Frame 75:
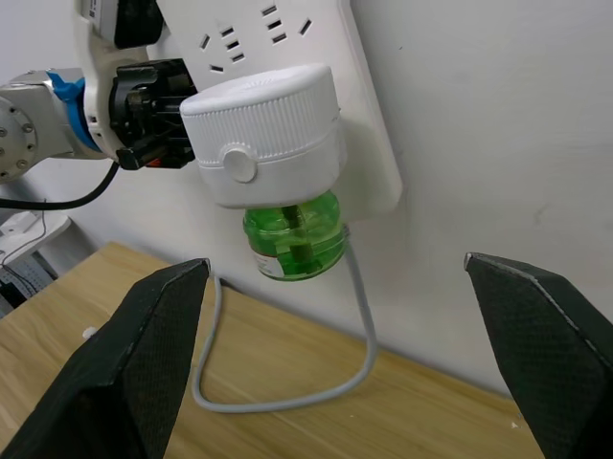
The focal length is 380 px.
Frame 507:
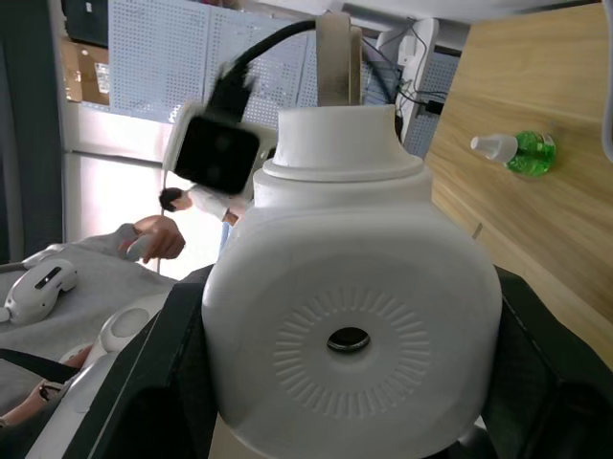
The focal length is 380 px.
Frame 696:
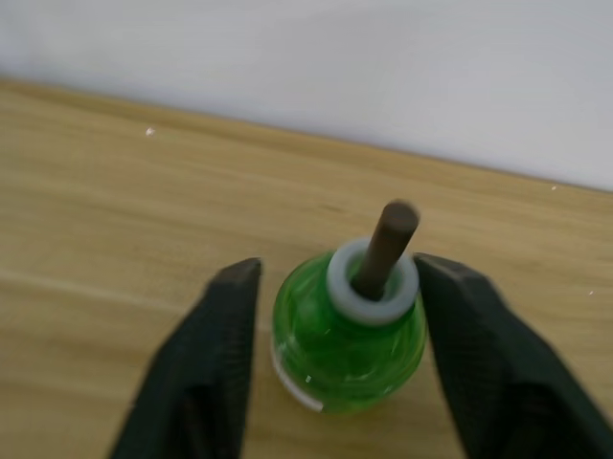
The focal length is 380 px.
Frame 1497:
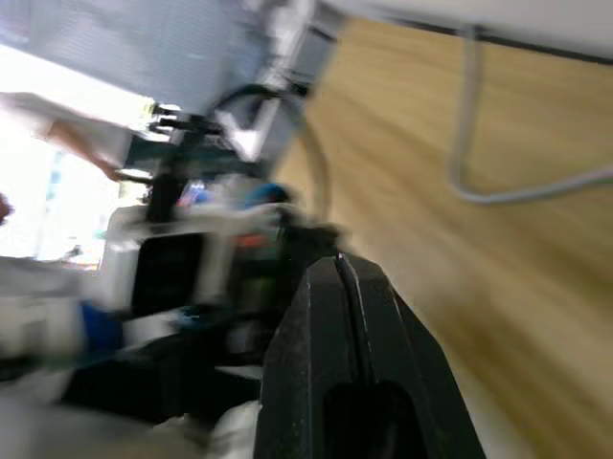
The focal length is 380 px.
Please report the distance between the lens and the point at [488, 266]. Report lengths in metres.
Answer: 0.284 m
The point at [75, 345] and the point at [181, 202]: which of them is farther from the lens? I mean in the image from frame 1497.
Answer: the point at [75, 345]
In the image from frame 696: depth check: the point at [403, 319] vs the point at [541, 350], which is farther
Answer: the point at [403, 319]
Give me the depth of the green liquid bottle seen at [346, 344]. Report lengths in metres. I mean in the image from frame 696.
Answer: 0.094 m
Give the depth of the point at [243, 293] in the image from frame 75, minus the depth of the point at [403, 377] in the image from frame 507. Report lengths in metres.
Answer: 0.386 m
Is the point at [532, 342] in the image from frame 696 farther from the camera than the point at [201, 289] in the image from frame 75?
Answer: no
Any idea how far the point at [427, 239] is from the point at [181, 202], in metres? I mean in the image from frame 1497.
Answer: 0.230 m
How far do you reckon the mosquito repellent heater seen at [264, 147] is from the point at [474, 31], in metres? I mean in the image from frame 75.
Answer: 0.120 m
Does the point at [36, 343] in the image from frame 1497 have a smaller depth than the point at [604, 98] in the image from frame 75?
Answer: no
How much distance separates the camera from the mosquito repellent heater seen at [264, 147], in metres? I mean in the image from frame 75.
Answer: 0.118 m
